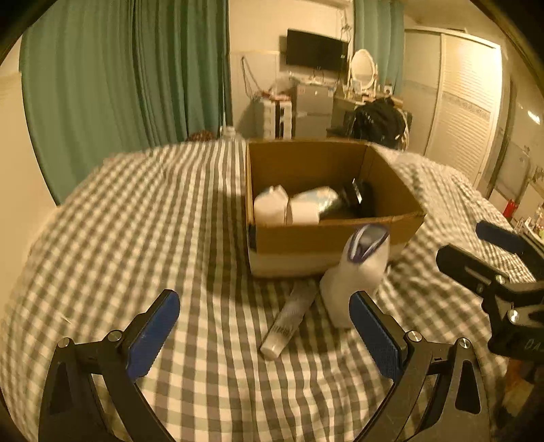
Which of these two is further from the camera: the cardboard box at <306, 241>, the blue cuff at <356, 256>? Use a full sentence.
Depth comparison of the cardboard box at <306, 241> and the blue cuff at <356, 256>: the farther is the cardboard box.
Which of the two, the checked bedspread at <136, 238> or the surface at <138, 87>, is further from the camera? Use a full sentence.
Between the checked bedspread at <136, 238> and the surface at <138, 87>, the more distant from the lens is the surface at <138, 87>.
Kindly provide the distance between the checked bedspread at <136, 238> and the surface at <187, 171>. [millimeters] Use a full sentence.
The distance separating the checked bedspread at <136, 238> and the surface at <187, 171> is roughly 182 millimetres.
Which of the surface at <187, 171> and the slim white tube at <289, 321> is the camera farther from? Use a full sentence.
In this photo, of the surface at <187, 171> and the slim white tube at <289, 321>, the more distant one is the surface at <187, 171>.
